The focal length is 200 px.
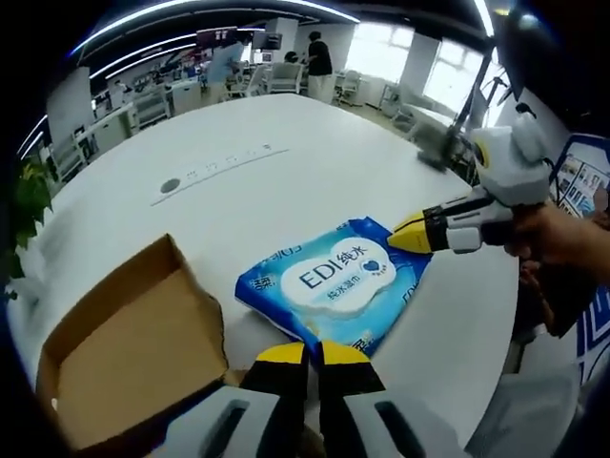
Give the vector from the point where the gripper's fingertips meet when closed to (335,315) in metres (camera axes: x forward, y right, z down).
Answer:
(0.017, 0.018, -0.002)

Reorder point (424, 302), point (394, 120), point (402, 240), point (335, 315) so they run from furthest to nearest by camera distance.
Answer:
point (394, 120) → point (424, 302) → point (402, 240) → point (335, 315)

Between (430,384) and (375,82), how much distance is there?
4919 millimetres

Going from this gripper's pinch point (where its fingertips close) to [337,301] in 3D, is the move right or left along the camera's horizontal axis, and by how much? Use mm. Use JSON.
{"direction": "right", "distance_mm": 20}

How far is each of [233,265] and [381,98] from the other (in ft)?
15.46

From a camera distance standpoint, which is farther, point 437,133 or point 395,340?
point 437,133

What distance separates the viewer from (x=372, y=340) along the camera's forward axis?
5.27 inches

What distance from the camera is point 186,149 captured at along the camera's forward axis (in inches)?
14.21

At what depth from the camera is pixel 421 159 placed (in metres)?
0.48

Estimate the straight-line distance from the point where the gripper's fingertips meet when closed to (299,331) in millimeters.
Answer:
12

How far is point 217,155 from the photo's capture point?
34.8 centimetres

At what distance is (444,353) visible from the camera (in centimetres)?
17.8

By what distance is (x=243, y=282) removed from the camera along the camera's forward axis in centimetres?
15.3

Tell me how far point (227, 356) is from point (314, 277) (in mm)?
112

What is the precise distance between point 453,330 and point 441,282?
7.0cm

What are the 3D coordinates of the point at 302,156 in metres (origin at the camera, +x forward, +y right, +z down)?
(0.374, -0.024, -0.187)

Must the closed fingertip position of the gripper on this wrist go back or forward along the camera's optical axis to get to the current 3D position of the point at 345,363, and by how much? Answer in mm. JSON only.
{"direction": "back", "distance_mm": 41}

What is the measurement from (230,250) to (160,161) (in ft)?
1.11

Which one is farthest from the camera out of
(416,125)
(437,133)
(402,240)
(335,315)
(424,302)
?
(416,125)

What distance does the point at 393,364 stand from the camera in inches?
6.69

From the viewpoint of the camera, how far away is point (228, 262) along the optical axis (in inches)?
8.42

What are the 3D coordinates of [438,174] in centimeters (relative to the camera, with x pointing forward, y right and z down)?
(45.6, 34.8, -20.9)

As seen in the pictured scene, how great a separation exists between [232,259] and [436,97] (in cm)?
452.0

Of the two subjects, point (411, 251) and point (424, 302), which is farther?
point (424, 302)

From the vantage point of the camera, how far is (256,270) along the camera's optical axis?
162mm

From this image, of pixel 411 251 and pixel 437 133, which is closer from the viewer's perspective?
pixel 411 251

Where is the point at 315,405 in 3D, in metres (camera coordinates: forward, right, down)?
(0.139, 0.001, 0.140)
